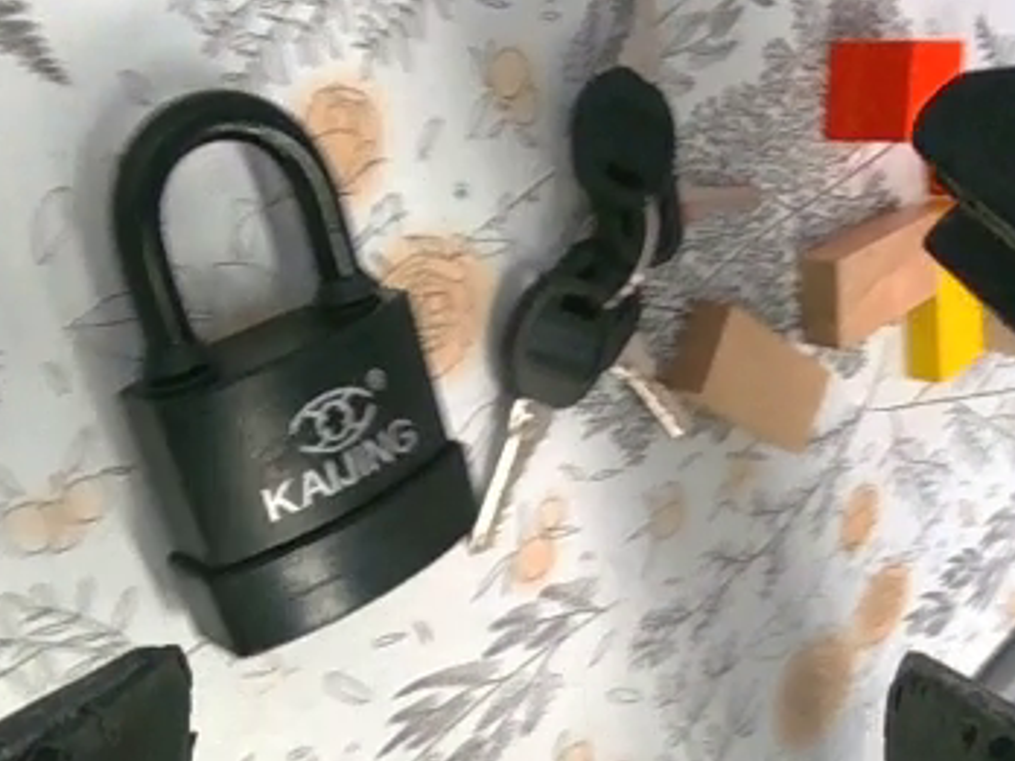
1. I'm wondering whether the padlock is less wide than 9 cm. (Y/N)
Y
2. How far from the camera would you say the padlock is in centimeters? Roughly is fine.
Maybe 21 cm.
3. how long the padlock in real life
Report lengths in centimeters. Roughly is fine.
That's around 9 cm.
